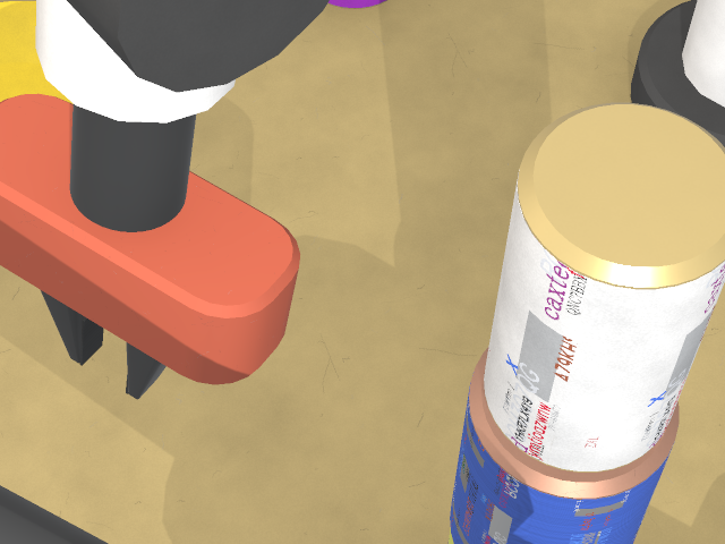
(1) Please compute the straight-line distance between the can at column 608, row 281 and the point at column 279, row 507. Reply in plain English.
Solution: The actual distance between the can at column 608, row 281 and the point at column 279, row 507 is close to 364 millimeters.
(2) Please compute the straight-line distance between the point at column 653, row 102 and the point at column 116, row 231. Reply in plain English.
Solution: The actual distance between the point at column 653, row 102 and the point at column 116, row 231 is close to 405 millimeters.
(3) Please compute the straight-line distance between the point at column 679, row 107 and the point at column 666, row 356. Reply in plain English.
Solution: The actual distance between the point at column 679, row 107 and the point at column 666, row 356 is close to 420 millimeters.
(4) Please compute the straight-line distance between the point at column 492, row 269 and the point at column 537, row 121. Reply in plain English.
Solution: The actual distance between the point at column 492, row 269 and the point at column 537, row 121 is close to 108 millimeters.
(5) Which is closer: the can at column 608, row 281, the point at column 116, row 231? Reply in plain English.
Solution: Comparing the can at column 608, row 281 with the point at column 116, row 231, the nearer to the camera is the can at column 608, row 281.
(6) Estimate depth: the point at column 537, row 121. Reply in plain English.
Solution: Looking through the camera, the point at column 537, row 121 is about 886 millimeters away.
